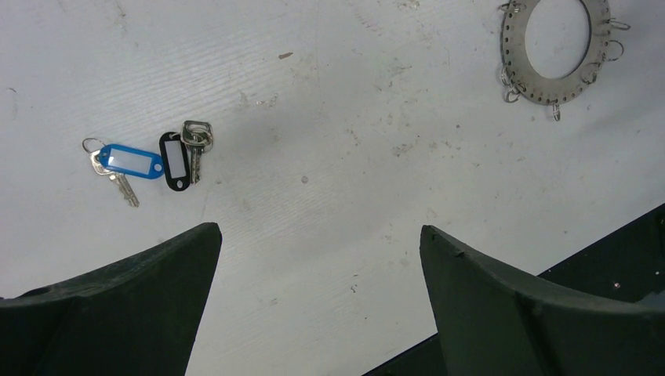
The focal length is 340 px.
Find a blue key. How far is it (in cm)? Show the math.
Location: (130, 160)
Edge pixels: (128, 174), (134, 148)
Apparent span = sqrt((134 - 128)^2 + (174 - 148)^2) = 27 px
True span: about 2.1 cm
Depth = focal length * true span / apparent span = 340 * 2.1 / 27 = 26.4 cm
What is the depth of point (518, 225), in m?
0.397
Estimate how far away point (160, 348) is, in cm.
9.9
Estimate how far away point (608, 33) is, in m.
0.367
